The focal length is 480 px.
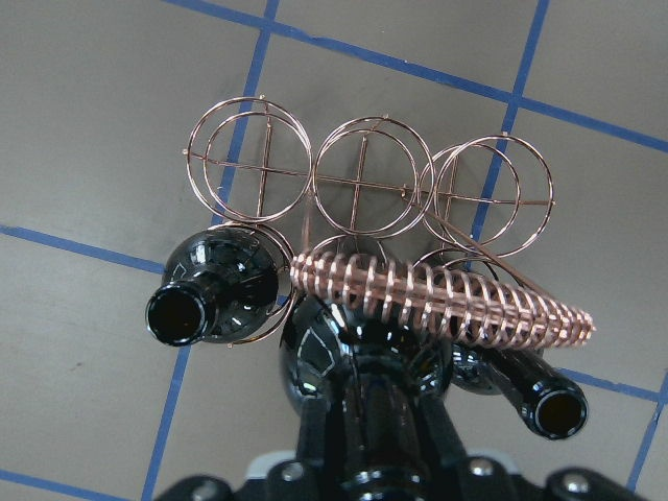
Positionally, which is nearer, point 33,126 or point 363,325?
point 363,325

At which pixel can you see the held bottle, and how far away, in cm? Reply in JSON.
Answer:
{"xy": [354, 354], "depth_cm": 16.5}

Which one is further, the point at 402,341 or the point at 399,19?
the point at 399,19

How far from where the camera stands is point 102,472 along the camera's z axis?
0.468 metres

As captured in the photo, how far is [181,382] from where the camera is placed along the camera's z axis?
1.510ft

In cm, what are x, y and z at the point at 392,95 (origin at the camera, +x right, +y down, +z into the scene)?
(4.8, -13.8, 43.7)

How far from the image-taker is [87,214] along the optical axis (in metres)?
0.439

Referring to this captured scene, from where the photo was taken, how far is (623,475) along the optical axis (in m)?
0.493

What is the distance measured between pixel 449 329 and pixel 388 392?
0.026 metres

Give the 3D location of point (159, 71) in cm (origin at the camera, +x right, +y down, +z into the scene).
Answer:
(-16.1, -15.6, 42.7)

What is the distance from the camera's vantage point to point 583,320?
0.149 meters

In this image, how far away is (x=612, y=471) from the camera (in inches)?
19.38

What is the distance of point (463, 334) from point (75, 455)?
47.1 centimetres

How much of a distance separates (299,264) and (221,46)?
0.351m

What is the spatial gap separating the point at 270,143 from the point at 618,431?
0.448 m

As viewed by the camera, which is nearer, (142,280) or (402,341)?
(402,341)

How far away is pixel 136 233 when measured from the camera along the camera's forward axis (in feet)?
1.452

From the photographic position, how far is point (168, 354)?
457 mm

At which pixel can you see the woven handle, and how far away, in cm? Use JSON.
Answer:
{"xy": [448, 294], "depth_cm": 13.7}
